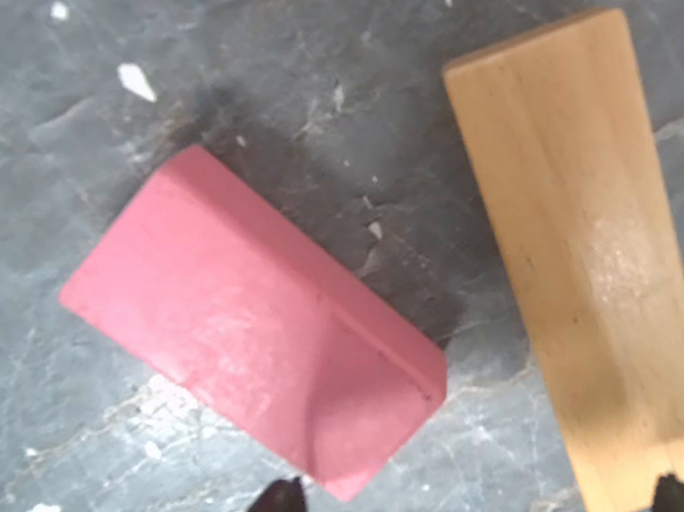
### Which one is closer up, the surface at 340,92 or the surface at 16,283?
The surface at 340,92

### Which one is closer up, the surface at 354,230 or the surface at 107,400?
The surface at 354,230

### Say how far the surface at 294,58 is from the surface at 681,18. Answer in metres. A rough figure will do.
0.07 meters

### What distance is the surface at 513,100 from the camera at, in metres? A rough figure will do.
0.08 meters

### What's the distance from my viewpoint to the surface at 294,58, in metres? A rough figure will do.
0.10 meters

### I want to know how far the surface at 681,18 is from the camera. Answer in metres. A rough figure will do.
0.09 meters

